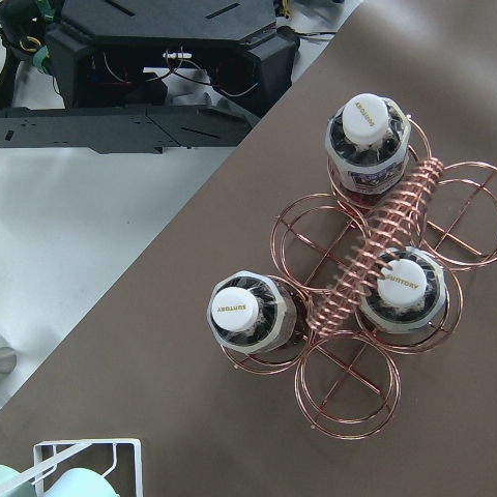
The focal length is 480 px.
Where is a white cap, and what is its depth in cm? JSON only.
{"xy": [234, 310], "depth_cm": 32.3}
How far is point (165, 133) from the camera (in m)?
0.60
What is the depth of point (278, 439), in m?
0.52
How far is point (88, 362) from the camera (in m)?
0.58
